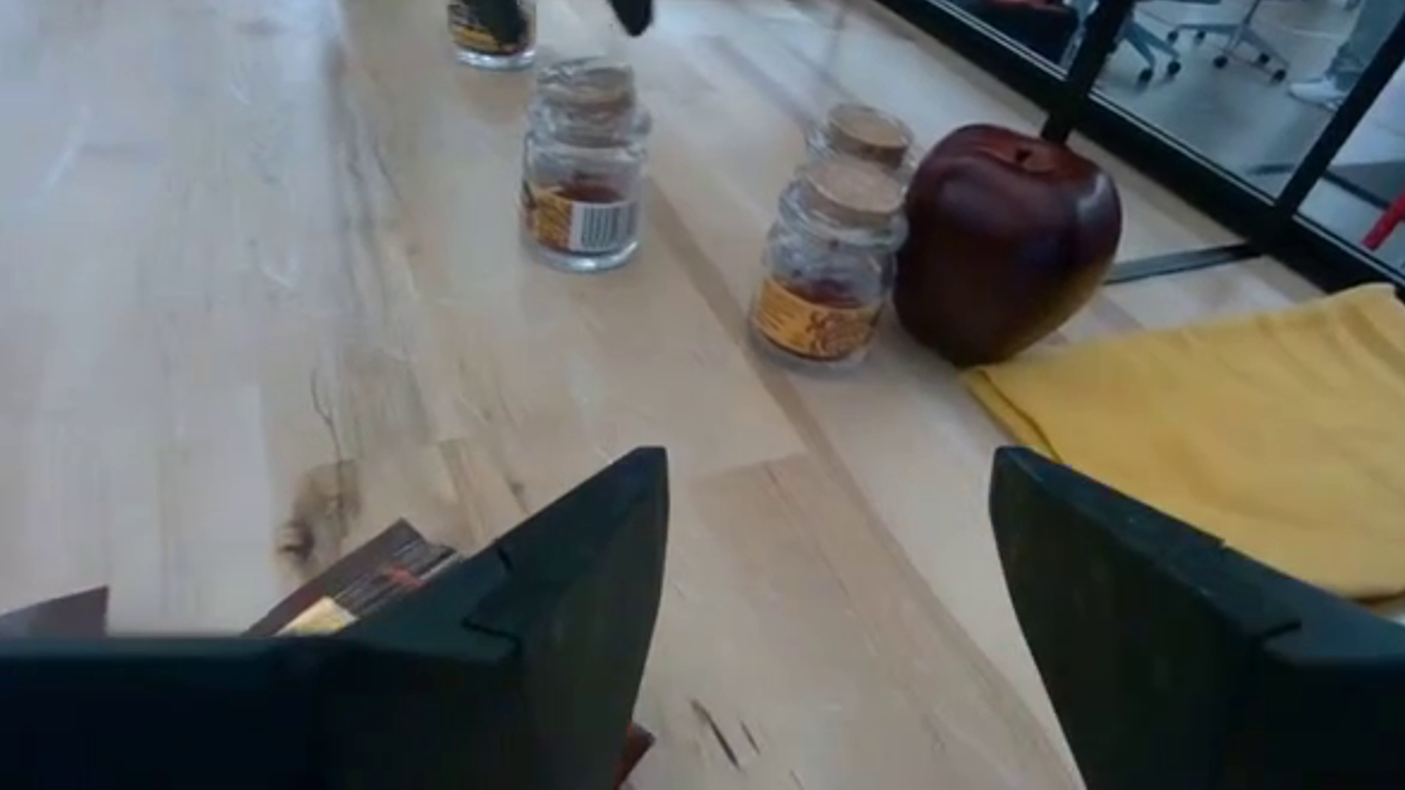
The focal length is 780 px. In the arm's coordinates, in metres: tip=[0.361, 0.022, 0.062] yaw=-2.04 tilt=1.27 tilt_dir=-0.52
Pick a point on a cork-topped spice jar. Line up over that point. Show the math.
Cork-topped spice jar: at (858, 132)
Going straight down, the gripper lands at: (753, 741)
Gap right in the picture: about 0.023 m
Gap up in the picture: about 0.170 m
Picture right, in the arm's axes = (cos(yaw), sin(yaw)) = (cos(-2.04), sin(-2.04)) = (-0.452, -0.892)
Picture up, in the arm's axes = (-sin(yaw), cos(yaw)) = (0.892, -0.452)
Move = gap right * picture right + gap up * picture up = 0.023 * (-0.452, -0.892) + 0.170 * (0.892, -0.452) = (0.141, -0.097) m
New position = tip + move = (0.361, 0.022) + (0.141, -0.097) = (0.502, -0.075) m
Length of the move = sqrt(0.141^2 + (-0.097)^2) = 0.171 m
Lined up before moving (within 0.02 m)? 0.171 >= 0.02, so no
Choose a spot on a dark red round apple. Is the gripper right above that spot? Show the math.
Dark red round apple: at (1013, 211)
Going straight down, the gripper lands at: (753, 741)
Gap right in the picture: about 0.065 m
Gap up in the picture: about 0.127 m
Picture right, in the arm's axes = (cos(yaw), sin(yaw)) = (cos(-2.04), sin(-2.04)) = (-0.452, -0.892)
Picture up, in the arm's axes = (-sin(yaw), cos(yaw)) = (0.892, -0.452)
Move = gap right * picture right + gap up * picture up = 0.065 * (-0.452, -0.892) + 0.127 * (0.892, -0.452) = (0.084, -0.115) m
New position = tip + move = (0.361, 0.022) + (0.084, -0.115) = (0.445, -0.093) m
Length of the move = sqrt(0.084^2 + (-0.115)^2) = 0.142 m
Lined up (within 0.02 m)? 0.142 >= 0.02, so no
